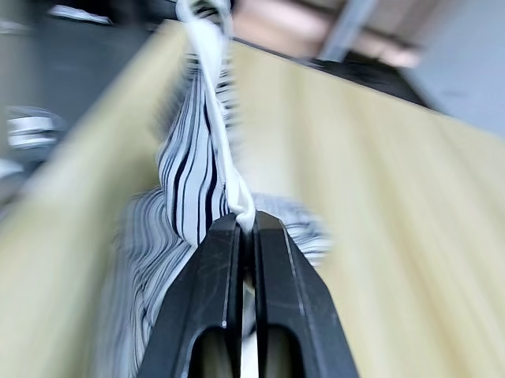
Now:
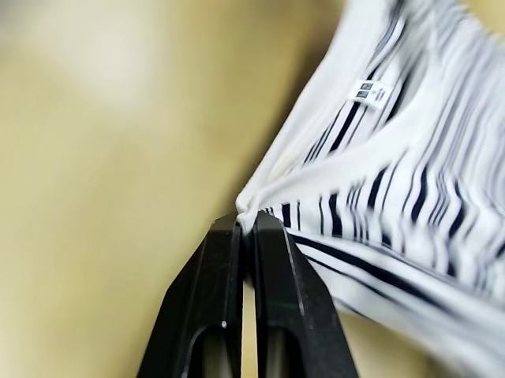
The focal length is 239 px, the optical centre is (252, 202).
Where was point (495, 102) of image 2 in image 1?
[329, 181]
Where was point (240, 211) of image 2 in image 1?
on the gripper
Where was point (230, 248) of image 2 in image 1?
on the gripper
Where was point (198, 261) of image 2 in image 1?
on the gripper
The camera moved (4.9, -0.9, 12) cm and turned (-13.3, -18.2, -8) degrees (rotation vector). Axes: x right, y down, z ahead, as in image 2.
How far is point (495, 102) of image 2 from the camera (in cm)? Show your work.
In image 1: (329, 181)
Lens distortion: too large to triangulate
Estimated depth ≈ 18.6 cm
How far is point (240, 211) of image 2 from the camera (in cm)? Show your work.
In image 1: it moves with the camera, so can't triangulate
Estimated depth ≈ 9.6 cm
